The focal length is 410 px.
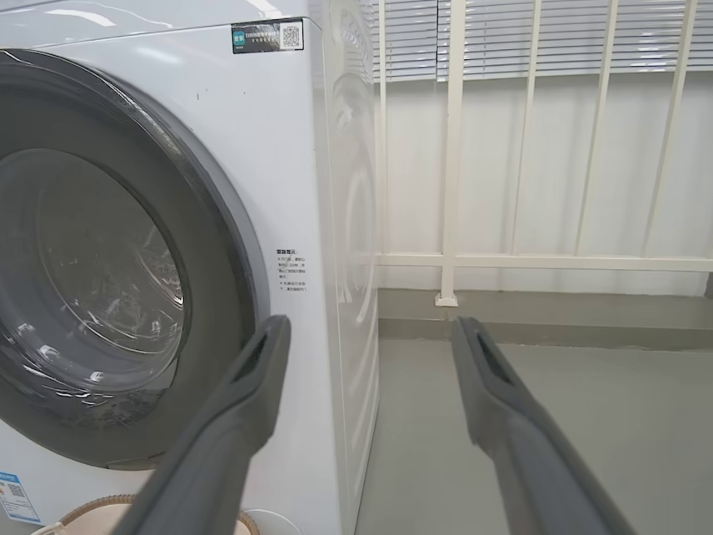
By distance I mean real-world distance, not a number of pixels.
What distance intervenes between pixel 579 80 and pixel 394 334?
99.4 cm

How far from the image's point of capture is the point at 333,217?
46.5cm

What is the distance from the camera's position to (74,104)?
394 millimetres

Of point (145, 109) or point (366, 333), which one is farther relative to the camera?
point (366, 333)

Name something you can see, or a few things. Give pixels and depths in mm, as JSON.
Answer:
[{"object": "washing machine", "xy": [259, 153], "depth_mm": 411}, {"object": "cream basket", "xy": [93, 528], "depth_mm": 559}, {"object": "white railing", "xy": [575, 262], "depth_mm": 1343}]

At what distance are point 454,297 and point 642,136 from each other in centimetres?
77.1

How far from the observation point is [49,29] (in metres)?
0.41

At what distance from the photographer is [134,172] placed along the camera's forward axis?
41.2cm

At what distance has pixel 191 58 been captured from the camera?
39.5 centimetres

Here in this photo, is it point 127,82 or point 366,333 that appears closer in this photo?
point 127,82

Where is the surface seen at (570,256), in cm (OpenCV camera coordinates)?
(71.4, -3.6, 135.9)

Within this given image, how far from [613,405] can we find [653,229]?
0.65 metres

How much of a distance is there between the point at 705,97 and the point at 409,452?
132.8 cm

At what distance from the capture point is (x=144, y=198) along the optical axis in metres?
0.42

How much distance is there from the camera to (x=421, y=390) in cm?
105.4

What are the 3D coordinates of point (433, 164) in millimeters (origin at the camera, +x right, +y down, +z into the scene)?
(264, -353, 1436)

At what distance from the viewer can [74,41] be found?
0.41m

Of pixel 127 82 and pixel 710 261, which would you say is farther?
pixel 710 261
